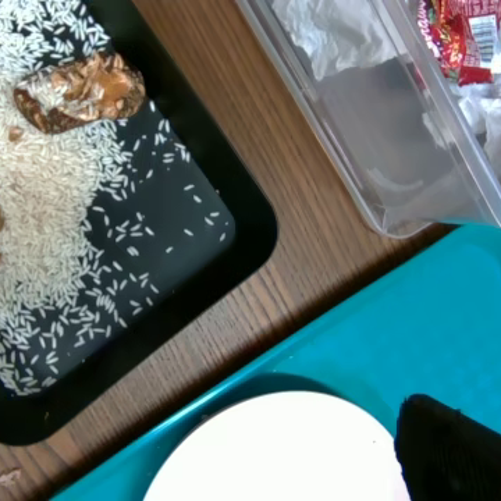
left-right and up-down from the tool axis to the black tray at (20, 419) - 8.8 cm left, 11.5 cm down
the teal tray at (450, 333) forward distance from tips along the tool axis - 19.0 cm
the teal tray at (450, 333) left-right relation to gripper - right
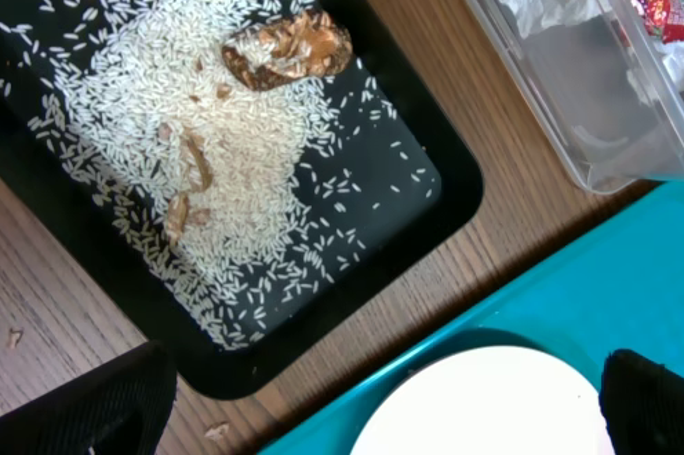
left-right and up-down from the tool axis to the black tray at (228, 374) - 8.8 cm left, 11.4 cm down
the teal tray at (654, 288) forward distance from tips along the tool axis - 19.0 cm
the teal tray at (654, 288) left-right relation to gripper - right
